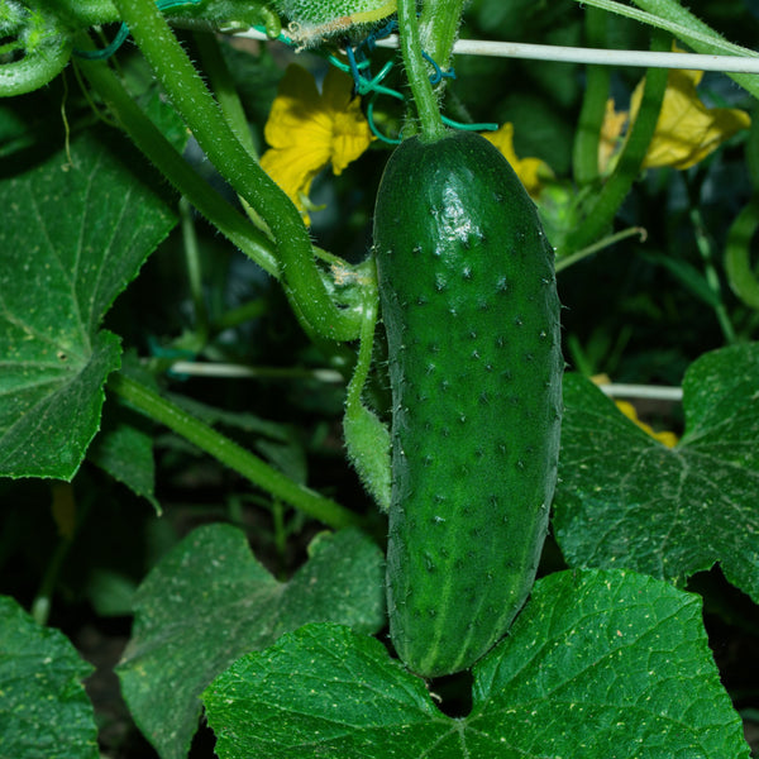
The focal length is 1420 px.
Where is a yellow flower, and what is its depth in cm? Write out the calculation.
Position in the image: (313, 132)
Edges: (290, 197), (334, 68)
Span in the image = sqrt((334 - 290)^2 + (197 - 68)^2) = 136 px
Physical span ≈ 3.9 cm
Depth = focal length * physical span / span in the image = 1420 * 3.9 / 136 = 40.7 cm
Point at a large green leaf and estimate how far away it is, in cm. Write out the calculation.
Position in the image: (521, 687)
Edges: (206, 710), (715, 668)
Span in the image = sqrt((715 - 206)^2 + (710 - 668)^2) = 511 px
Physical span ≈ 12.2 cm
Depth = focal length * physical span / span in the image = 1420 * 12.2 / 511 = 33.9 cm
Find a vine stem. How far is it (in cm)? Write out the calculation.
Position in the image: (229, 453)
Edges: (110, 377), (358, 524)
Span in the image = sqrt((358 - 110)^2 + (524 - 377)^2) = 288 px
Physical span ≈ 8.7 cm
Depth = focal length * physical span / span in the image = 1420 * 8.7 / 288 = 42.9 cm
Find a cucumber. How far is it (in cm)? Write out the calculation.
Position in the image: (464, 395)
Edges: (464, 133), (464, 668)
Span in the image = 668 - 133 = 535 px
Physical span ≈ 12.2 cm
Depth = focal length * physical span / span in the image = 1420 * 12.2 / 535 = 32.4 cm
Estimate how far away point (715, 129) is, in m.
0.43
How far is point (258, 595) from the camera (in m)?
0.45
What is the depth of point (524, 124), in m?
0.55
